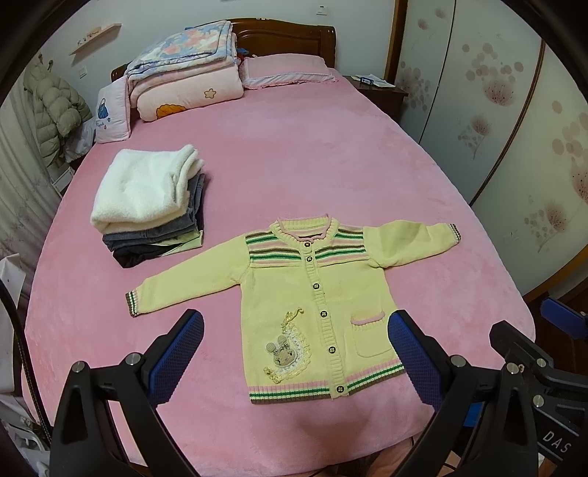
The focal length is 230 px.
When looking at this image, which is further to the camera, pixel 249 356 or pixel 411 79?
pixel 411 79

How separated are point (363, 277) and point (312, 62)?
1486mm

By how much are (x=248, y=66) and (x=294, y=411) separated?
1.70 meters

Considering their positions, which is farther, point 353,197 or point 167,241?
point 353,197

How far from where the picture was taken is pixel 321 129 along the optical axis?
793 millimetres

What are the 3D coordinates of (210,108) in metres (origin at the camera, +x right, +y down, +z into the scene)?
(-0.435, -0.731, 0.957)

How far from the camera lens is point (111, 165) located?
0.45m

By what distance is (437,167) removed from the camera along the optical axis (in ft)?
2.25

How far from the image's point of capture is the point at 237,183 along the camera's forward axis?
61.6cm

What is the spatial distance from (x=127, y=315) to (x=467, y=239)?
2.912 ft

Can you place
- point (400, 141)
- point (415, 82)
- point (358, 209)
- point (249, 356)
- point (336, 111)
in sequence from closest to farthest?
point (249, 356), point (358, 209), point (400, 141), point (336, 111), point (415, 82)

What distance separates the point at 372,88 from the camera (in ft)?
4.16

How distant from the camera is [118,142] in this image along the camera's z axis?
858 millimetres

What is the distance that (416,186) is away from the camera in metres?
0.61

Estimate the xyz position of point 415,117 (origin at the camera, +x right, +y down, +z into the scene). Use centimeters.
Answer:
(99.0, -106.8, 142.0)

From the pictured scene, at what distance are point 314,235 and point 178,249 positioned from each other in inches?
12.71

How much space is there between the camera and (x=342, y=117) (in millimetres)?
863

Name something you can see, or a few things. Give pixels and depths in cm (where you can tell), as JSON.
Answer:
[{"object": "yellow knit cardigan", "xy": [312, 294], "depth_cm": 43.0}, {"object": "pillow", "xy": [286, 70], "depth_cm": 109.2}, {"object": "wardrobe", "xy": [514, 128]}, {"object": "pink bed", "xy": [294, 154], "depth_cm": 69.3}, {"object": "nightstand", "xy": [378, 92], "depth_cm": 127.2}]
